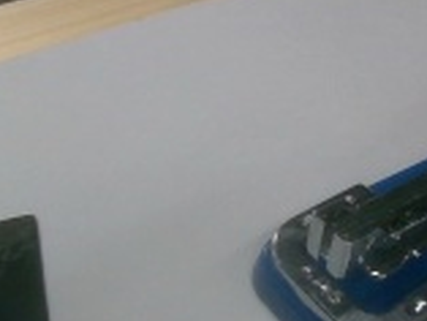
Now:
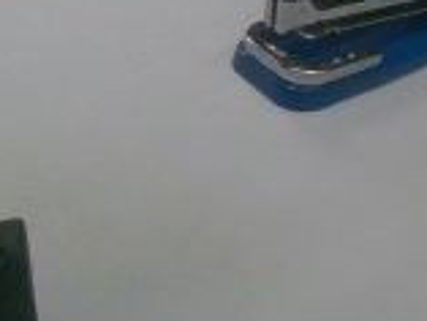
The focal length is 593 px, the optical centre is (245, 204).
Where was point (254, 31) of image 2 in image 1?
[289, 239]
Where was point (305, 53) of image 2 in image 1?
[375, 299]
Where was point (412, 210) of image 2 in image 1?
out of view
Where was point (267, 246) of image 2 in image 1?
out of view
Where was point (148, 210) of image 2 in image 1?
out of view
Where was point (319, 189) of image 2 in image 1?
out of view
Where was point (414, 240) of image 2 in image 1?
out of view
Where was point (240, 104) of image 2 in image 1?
out of view
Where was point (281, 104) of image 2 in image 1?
out of view
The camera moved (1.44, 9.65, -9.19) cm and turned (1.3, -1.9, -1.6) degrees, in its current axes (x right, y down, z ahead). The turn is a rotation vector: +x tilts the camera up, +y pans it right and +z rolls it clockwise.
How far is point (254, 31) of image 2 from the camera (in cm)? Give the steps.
Match in image 1: (289, 239)
Lens distortion: small
Without the rotation = (289, 239) rotated by (-1.3, 1.9, 1.6) degrees = (308, 254)
Shift in y = 254 - 31 = 223 px
Pixels from centre = 254 - 204 = 50 px
Depth = (focal length * move down - pixels from centre * move ahead) / shift = (593 * 9.65 - 50 * (-9.19)) / 223 = (5722.45 - (-459.5)) / 223 = 6181.95 / 223 = 27.7 cm
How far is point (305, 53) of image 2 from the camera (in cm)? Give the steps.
Match in image 1: (375, 299)
Lens distortion: small
Without the rotation = (375, 299) rotated by (-1.3, 1.9, 1.6) degrees = (393, 318)
Shift in y = 318 - 53 = 265 px
Pixels from centre = 318 - 204 = 114 px
Depth = (focal length * move down - pixels from centre * move ahead) / shift = (593 * 9.65 - 114 * (-9.19)) / 265 = (5722.45 - (-1047.66)) / 265 = 6770.11 / 265 = 25.5 cm
